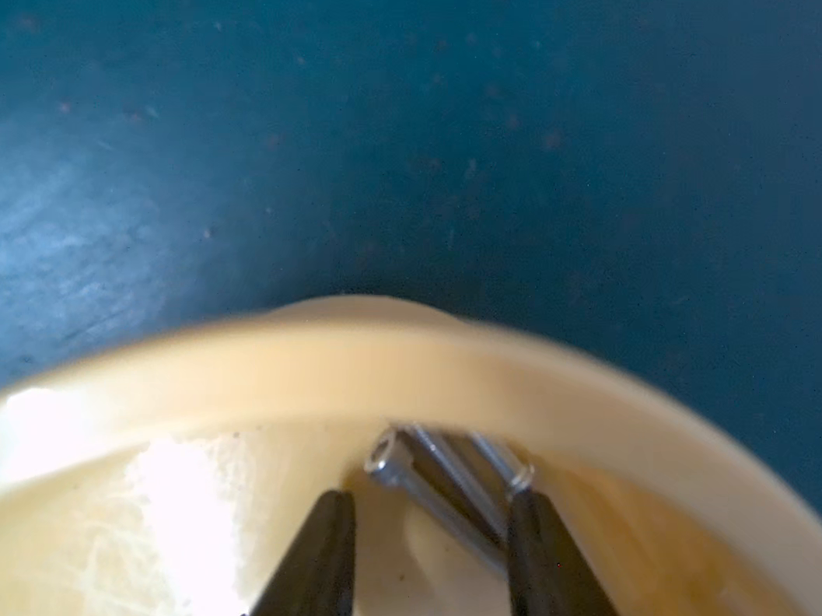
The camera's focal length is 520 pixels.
[request] tcp to the screw at (x=391, y=460) along the approach axis, how far
Report lengths in inches. Format: JSON
[reply] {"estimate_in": 0.3}
[request] alignment move for the screw at (x=391, y=460) (inches)? Format: JSON Positive means right and up.
[reply] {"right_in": -0.1, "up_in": 0.4}
